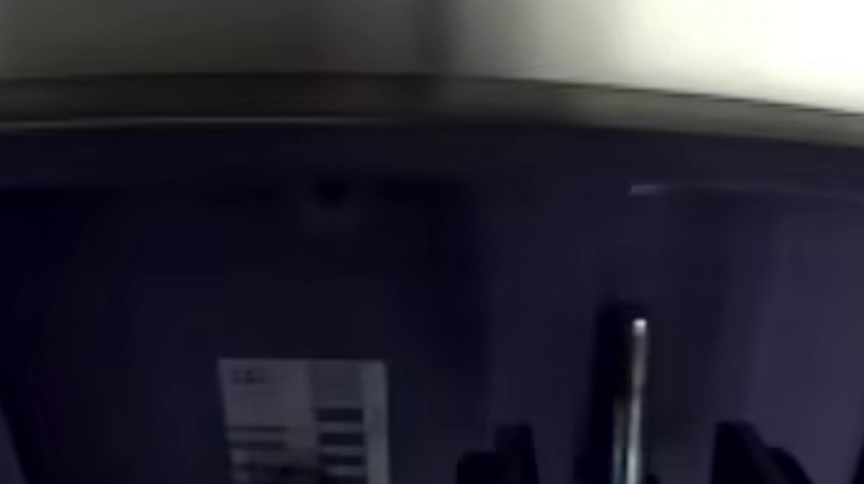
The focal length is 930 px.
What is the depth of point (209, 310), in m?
0.185
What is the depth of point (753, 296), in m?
0.180
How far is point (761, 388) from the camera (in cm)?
19.1
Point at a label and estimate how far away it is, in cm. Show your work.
Location: (306, 405)
Opposite edges: (231, 450), (386, 450)
Apparent size = 386 − 231 = 155 px
Actual size ≈ 3.5 cm
Depth = focal length × actual size ÷ apparent size = 930 × 3.5 ÷ 155 = 21.0 cm
